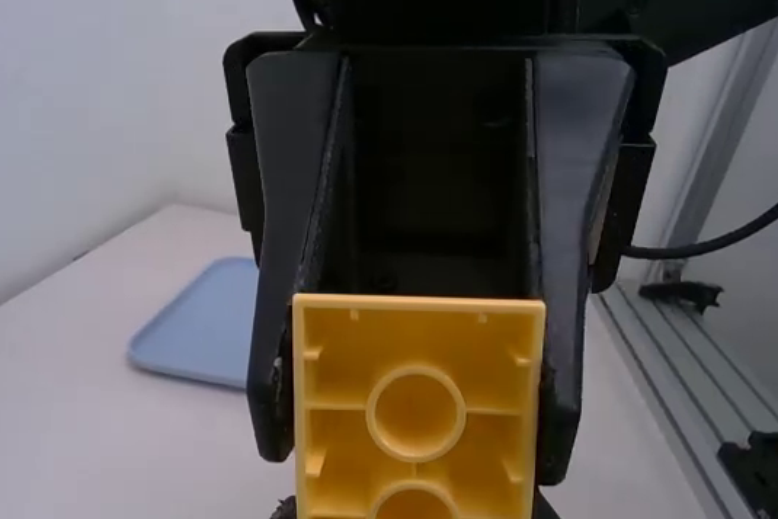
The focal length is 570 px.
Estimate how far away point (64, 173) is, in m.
0.640
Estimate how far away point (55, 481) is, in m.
0.376
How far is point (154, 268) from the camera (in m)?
0.681
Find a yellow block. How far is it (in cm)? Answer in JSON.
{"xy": [416, 388], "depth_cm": 7.8}
